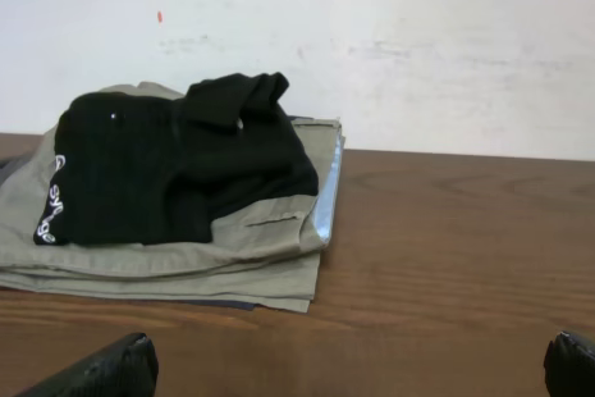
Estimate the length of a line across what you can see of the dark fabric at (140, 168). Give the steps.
Physical size ≈ 20.5 cm
Endpoints: (52, 180), (302, 147)
Size in the image = √((302 - 52)² + (180 - 147)²) = 252 px
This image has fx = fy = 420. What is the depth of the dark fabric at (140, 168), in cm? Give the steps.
Depth = focal length × physical size / size in the image = 420 × 20.5 / 252 = 34.2 cm
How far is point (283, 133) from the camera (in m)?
0.395
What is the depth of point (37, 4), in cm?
49.8
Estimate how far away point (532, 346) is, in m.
0.320
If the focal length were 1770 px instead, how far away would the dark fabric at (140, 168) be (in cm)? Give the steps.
Depth = focal length × physical size / size in the image = 1770 × 20.5 / 252 = 144.0 cm
